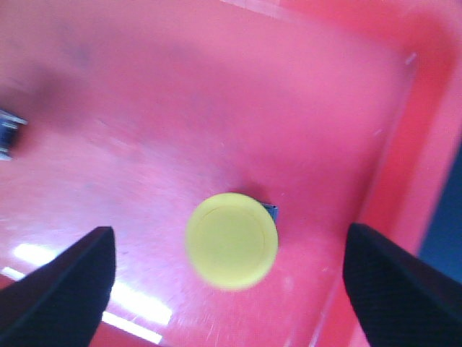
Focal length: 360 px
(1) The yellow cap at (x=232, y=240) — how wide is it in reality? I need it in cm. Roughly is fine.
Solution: approximately 4 cm
